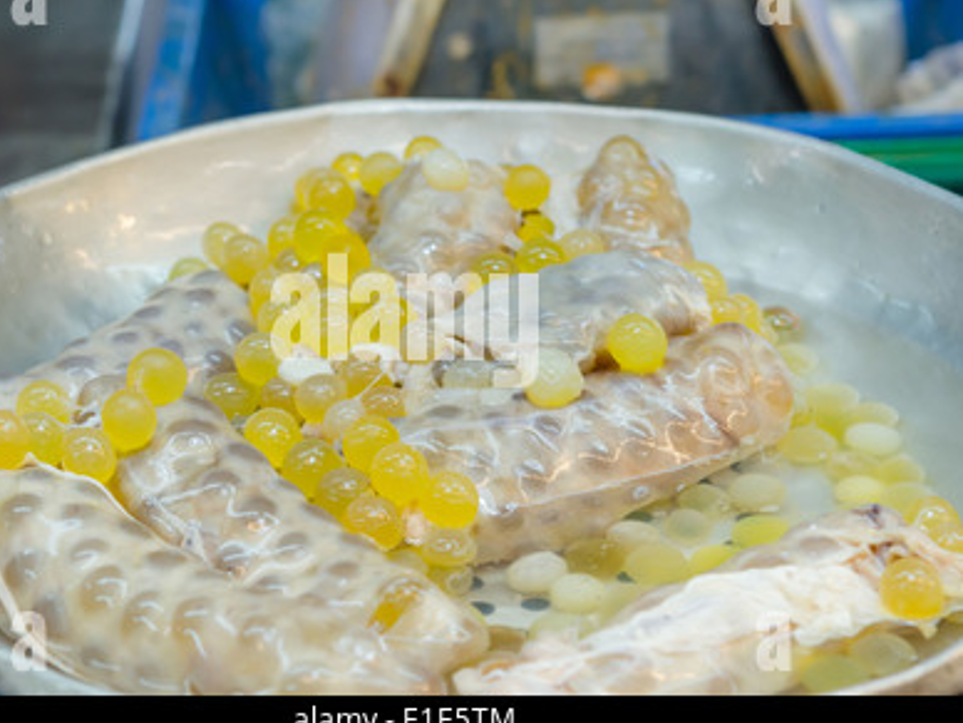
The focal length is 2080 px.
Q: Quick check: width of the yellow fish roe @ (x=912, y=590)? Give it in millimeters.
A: 13 mm
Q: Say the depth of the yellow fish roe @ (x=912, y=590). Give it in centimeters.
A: 44.9 cm
